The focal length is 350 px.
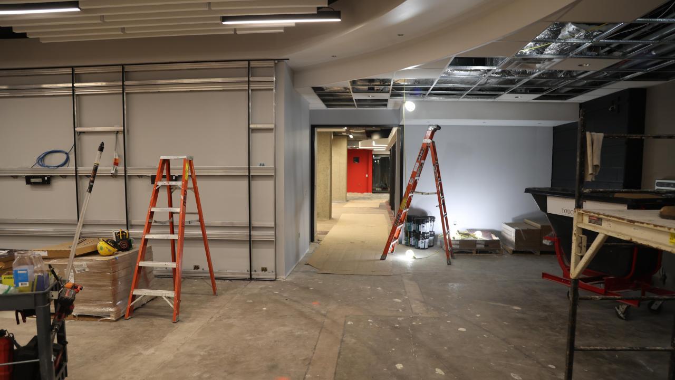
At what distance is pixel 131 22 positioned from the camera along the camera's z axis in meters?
3.71

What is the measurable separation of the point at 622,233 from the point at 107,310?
14.0 ft

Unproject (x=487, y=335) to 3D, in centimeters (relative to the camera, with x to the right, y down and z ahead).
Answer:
(137, 133, 322)

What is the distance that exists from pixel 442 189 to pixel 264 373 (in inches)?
199

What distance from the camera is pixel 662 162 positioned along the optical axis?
503 centimetres

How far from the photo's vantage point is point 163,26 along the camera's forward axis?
12.5 ft

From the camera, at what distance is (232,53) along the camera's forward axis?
458 cm

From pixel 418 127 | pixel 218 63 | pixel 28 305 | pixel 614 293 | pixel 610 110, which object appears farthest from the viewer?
pixel 418 127

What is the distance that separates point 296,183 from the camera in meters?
5.48

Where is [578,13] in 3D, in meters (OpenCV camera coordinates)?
(2.00, -1.46, 2.93)

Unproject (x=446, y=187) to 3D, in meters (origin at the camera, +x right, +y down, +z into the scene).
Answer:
(2.24, -0.05, 7.25)

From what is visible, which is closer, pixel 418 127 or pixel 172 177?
pixel 172 177

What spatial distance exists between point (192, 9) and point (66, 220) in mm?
3680

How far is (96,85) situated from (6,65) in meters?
1.32

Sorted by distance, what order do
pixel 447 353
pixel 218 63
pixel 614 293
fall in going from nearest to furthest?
pixel 447 353, pixel 614 293, pixel 218 63

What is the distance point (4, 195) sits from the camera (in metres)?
5.09

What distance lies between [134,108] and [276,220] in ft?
8.21

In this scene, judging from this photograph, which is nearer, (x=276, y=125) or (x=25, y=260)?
(x=25, y=260)

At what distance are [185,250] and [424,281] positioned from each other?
10.9ft

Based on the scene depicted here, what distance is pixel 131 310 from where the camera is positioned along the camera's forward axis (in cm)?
360

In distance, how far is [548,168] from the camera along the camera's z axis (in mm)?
7145

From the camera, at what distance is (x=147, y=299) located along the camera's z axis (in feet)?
13.0

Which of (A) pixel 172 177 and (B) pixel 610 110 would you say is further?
(B) pixel 610 110
